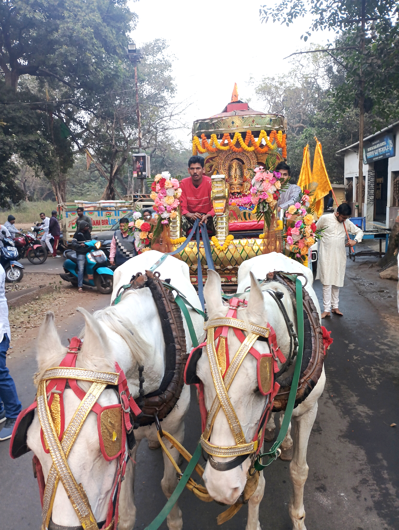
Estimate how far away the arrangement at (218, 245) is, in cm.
400.0
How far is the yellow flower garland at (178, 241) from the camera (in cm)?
405.0
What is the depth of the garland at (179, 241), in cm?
405.0
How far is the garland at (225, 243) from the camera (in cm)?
400.0
